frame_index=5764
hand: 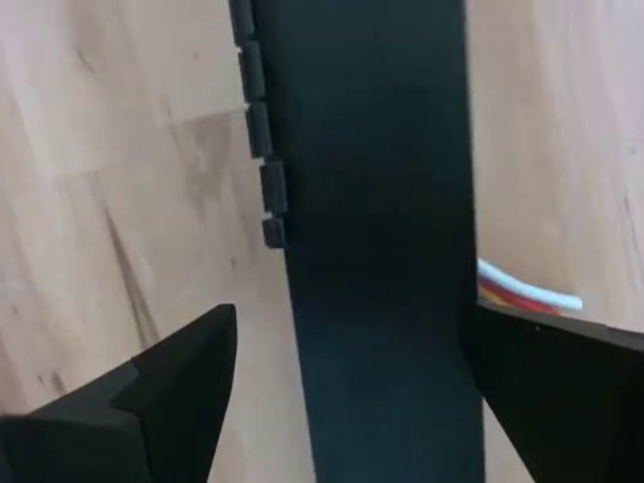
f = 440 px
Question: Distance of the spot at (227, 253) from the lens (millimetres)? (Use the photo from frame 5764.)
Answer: 155 mm

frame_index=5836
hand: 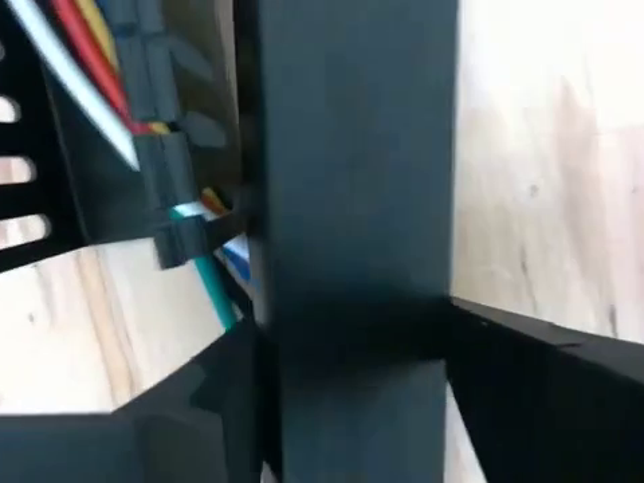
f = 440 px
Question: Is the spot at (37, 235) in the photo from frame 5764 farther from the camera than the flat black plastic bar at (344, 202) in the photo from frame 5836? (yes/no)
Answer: yes

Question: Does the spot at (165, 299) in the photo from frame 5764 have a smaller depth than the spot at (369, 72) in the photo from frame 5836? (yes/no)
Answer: no

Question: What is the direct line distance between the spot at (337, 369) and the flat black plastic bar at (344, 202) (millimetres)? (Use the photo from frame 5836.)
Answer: 33 mm

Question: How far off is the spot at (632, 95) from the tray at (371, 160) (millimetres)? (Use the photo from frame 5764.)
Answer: 115 mm

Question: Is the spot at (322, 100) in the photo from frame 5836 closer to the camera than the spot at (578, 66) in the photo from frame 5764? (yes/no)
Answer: yes

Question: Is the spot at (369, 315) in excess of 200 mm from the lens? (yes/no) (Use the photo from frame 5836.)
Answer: no

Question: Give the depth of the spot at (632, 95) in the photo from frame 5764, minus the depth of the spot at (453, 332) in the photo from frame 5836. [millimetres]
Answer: 64 mm

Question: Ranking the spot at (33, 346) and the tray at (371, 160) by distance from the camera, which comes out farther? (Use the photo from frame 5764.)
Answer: the spot at (33, 346)

